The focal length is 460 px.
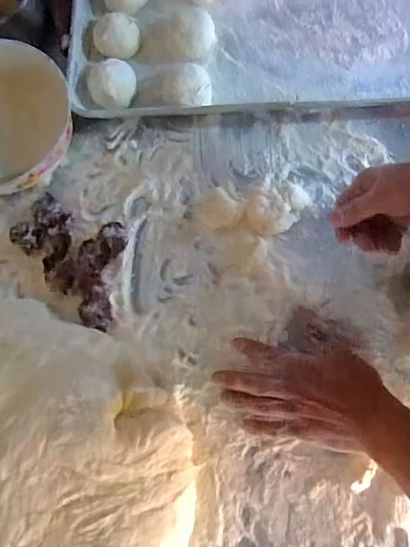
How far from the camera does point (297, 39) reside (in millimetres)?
596

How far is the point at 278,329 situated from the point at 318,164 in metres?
0.21

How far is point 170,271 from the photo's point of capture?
58.4 centimetres

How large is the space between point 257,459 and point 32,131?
1.651 feet

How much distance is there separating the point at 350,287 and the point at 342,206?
0.421ft

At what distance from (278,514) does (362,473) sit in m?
0.10

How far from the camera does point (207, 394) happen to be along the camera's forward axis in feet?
1.82

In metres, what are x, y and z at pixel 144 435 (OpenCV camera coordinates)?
(-0.055, 0.155, 0.513)

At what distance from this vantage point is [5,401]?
0.53 meters

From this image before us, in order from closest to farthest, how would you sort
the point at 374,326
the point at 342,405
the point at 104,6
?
the point at 342,405 < the point at 374,326 < the point at 104,6

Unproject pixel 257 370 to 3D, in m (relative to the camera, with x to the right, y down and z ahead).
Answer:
(0.062, 0.102, 0.531)

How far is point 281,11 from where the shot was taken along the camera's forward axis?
23.80 inches

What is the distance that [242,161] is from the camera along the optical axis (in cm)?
58.9

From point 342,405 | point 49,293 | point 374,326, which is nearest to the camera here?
point 342,405

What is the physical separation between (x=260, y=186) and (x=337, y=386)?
24.7 centimetres

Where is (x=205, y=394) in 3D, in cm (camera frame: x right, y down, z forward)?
(0.6, 12.9, 55.6)

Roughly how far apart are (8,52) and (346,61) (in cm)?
44.0

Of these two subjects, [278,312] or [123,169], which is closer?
[278,312]

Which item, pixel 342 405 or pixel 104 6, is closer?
pixel 342 405

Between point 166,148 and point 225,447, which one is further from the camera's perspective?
point 166,148

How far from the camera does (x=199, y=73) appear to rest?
592 millimetres

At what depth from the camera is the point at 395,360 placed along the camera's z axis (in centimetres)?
52.3

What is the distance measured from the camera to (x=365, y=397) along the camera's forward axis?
1.554ft
